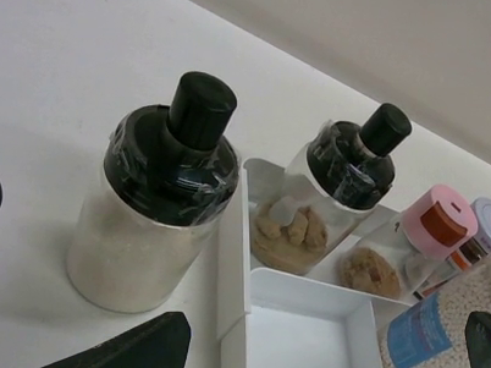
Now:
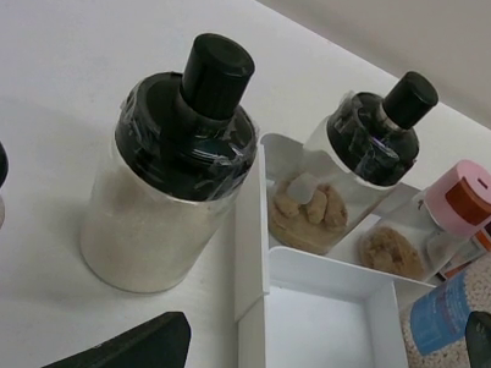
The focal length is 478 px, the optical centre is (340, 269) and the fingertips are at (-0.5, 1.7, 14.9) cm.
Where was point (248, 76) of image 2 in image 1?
[231, 111]
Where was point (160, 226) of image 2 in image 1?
[146, 249]
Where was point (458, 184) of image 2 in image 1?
[432, 207]
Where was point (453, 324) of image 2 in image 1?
[428, 342]
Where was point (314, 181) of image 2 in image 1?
[295, 204]
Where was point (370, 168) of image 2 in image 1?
[348, 193]
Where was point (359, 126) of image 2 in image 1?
[337, 154]
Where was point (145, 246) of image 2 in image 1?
[131, 268]
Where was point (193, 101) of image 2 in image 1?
[179, 133]
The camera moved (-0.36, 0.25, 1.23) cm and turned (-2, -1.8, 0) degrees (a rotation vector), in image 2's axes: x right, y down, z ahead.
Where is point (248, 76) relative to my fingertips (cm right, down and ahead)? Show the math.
In image 1: (231, 111)
Lens distortion: small
With the camera's turn undone = (231, 111) rotated by (2, 1.8, 0) degrees = (245, 93)
Disparity in y = 93 - 76 = 17 px
Pixels from centre = 93 - 269 = -176 px
Depth = (focal length * move down - pixels from centre * move ahead) / disparity = (478 * 0.25 - (-176) * 1.23) / 17 = (119.5 - (-216.48)) / 17 = 335.98 / 17 = 19.8 cm
Right of the camera = (x - centre x) * depth / focal length = (248 - 340) * 19.8 / 478 = -3.8 cm
Down from the camera = (y - centre y) * depth / focal length = (76 - 269) * 19.8 / 478 = -8.0 cm
Offset = (right, down, depth) - fingertips = (-3.8, -8.0, 19.8) - (-0.5, 1.7, 14.9) = (-3.3, -9.7, 4.9) cm
Between the fingers? no
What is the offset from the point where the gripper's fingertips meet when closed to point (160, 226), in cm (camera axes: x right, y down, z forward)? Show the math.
In image 1: (146, 249)
Lens distortion: small
With the camera's turn undone = (146, 249) rotated by (2, 1.8, 0) degrees = (163, 233)
Disparity in y = 233 - 226 = 7 px, too small to triangulate
Depth: about 22.1 cm
Right of the camera = (x - centre x) * depth / focal length = (160 - 340) * 22.1 / 478 = -8.3 cm
Down from the camera = (y - centre y) * depth / focal length = (226 - 269) * 22.1 / 478 = -2.0 cm
Offset = (right, down, depth) - fingertips = (-8.3, -2.0, 22.1) - (-0.5, 1.7, 14.9) = (-7.8, -3.7, 7.2) cm
Between the fingers? no
